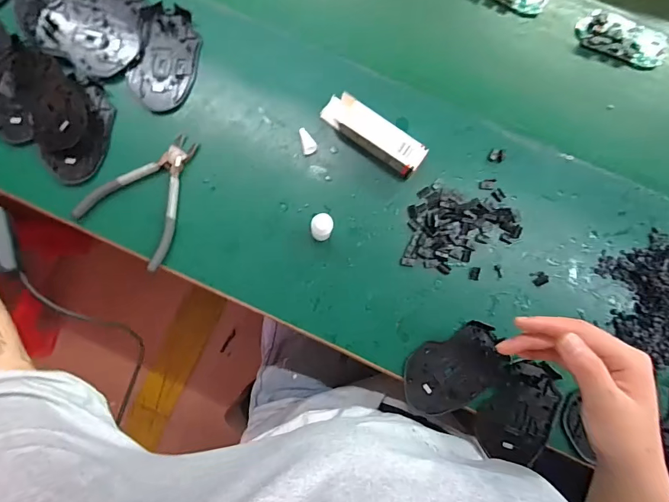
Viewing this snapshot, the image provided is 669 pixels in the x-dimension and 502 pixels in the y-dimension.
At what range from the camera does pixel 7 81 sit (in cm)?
43.5

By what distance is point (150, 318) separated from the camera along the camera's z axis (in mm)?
1146

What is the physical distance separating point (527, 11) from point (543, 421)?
46.1 centimetres

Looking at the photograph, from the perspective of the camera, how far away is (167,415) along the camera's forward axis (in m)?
1.132

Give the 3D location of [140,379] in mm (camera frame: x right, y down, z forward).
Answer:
(-571, 378, 1133)

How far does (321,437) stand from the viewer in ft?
0.960

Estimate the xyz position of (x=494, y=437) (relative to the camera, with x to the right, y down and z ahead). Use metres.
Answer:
(0.170, 0.199, 0.433)

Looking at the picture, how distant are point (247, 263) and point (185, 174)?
0.122m

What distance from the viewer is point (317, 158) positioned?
1.504ft

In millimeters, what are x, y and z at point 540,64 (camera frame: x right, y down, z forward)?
(243, -221, 508)

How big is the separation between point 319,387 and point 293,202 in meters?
0.269

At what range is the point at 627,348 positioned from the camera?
12.25 inches

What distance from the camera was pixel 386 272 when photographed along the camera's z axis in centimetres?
44.5

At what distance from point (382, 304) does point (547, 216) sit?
0.207 metres

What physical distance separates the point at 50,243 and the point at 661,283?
125.6 centimetres

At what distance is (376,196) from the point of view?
0.457m

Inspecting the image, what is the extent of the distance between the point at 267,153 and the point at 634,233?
0.415 m

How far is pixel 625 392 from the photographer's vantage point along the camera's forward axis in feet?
0.994
